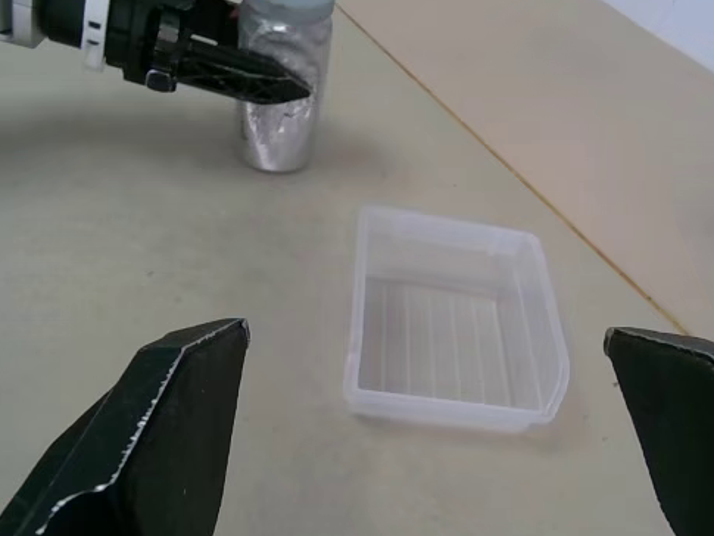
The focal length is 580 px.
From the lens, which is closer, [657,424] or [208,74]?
[657,424]

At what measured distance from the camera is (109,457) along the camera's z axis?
0.06 metres

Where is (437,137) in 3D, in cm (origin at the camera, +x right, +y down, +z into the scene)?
(6.0, -9.5, 42.7)

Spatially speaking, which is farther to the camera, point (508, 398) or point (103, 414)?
point (508, 398)

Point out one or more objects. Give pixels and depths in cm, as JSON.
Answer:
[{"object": "box", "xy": [455, 318], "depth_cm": 30.7}, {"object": "jar", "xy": [280, 133], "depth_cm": 34.3}]

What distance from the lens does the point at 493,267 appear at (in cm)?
33.4

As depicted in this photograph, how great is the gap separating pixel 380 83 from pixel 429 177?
11.7cm

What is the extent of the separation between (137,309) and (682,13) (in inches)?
25.85

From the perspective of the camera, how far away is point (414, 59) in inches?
19.71

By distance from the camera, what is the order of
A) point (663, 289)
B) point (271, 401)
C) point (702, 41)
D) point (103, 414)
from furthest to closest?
point (702, 41) → point (663, 289) → point (271, 401) → point (103, 414)

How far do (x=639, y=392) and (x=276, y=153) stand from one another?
29.1 centimetres

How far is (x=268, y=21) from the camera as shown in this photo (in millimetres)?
305

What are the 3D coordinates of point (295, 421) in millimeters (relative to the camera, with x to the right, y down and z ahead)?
(-26, 66, 250)

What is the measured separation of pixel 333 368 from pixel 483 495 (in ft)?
0.28

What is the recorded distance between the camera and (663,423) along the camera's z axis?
0.08m

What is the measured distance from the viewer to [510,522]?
0.764 feet

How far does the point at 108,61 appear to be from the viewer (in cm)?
30.3

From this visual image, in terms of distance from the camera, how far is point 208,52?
0.30m
